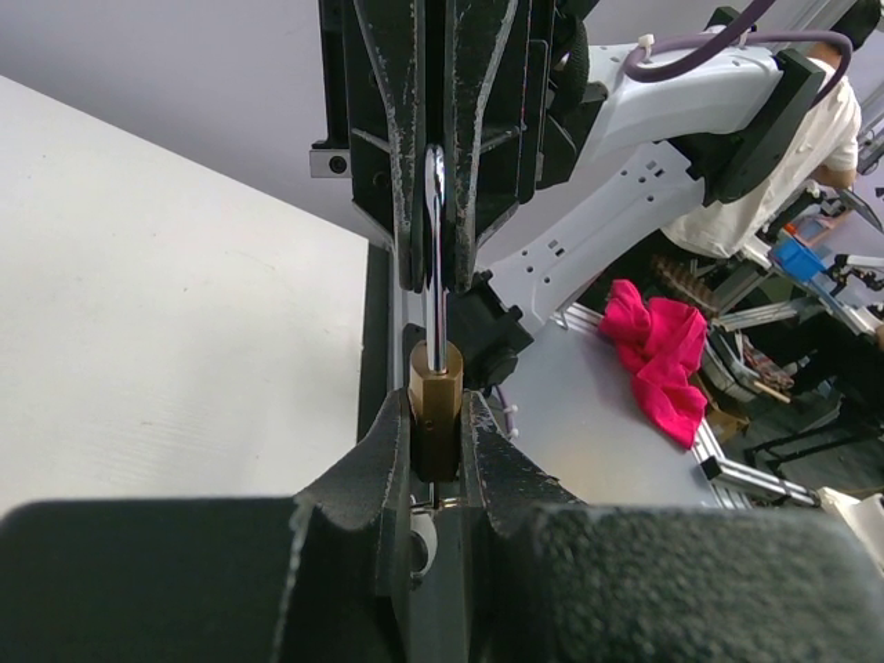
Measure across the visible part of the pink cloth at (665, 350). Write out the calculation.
Physical size ≈ 26.5 cm
Opposite edges: (627, 279), (702, 417)
Apparent size = √((702 - 627)² + (417 - 279)²) = 157 px
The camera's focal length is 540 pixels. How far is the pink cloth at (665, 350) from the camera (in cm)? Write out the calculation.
Distance from the camera = focal length × physical size / apparent size = 540 × 26.5 / 157 = 91.1 cm
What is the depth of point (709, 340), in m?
2.571
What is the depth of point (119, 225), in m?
0.513
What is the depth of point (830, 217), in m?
2.702
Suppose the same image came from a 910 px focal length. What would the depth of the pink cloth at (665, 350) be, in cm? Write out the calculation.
Distance from the camera = focal length × physical size / apparent size = 910 × 26.5 / 157 = 153.6 cm
